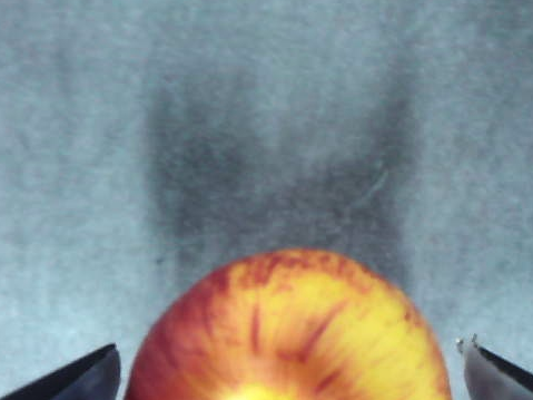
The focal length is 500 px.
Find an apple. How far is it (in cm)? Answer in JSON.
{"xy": [288, 384], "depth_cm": 9.6}
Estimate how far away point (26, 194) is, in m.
0.149
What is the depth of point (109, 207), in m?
0.149
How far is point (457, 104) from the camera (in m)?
0.138
